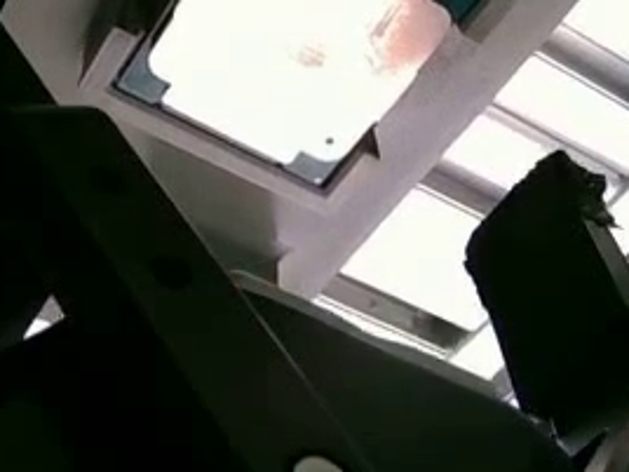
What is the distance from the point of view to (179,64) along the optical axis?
16.3cm

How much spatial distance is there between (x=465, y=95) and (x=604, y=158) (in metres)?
0.04

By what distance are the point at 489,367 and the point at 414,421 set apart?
0.17 m

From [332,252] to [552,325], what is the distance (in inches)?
3.38

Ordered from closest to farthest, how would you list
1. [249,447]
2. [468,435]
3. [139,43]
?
[249,447], [468,435], [139,43]

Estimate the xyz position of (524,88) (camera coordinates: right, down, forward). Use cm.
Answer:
(4.4, -3.1, 19.7)

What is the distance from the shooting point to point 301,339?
93 millimetres

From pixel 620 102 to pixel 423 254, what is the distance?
57 millimetres

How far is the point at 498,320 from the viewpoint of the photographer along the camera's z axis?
0.14 meters

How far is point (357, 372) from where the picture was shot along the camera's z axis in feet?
0.31

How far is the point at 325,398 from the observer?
0.09 metres

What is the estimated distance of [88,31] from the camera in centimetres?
17.3

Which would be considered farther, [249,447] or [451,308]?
[451,308]

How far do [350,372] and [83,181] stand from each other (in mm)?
32

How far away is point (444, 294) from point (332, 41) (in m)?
0.09

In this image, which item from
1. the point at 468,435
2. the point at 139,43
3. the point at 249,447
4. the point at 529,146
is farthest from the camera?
the point at 529,146

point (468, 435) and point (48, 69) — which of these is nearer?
point (468, 435)

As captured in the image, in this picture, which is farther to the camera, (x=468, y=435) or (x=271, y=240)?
(x=271, y=240)

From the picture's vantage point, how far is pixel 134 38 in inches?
6.35

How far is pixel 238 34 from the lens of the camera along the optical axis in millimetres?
159

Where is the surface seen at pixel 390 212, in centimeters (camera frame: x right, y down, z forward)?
(1.6, -0.6, 20.9)

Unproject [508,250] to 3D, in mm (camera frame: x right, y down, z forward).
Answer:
(29, 2, 148)

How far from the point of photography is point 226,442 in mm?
66
